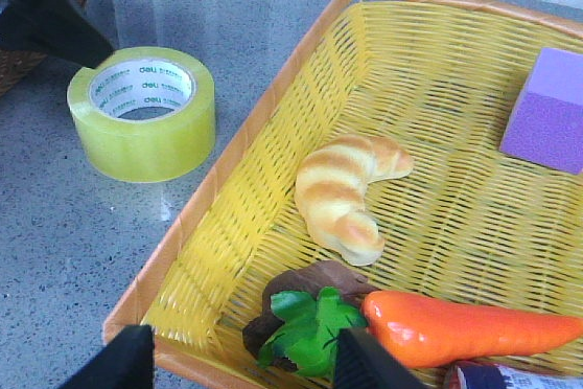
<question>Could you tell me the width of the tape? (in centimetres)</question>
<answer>10.5</answer>
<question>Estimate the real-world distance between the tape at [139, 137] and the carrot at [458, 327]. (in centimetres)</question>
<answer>24.1</answer>
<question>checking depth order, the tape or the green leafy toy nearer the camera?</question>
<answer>green leafy toy</answer>
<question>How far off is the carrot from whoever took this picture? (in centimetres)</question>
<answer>27.2</answer>
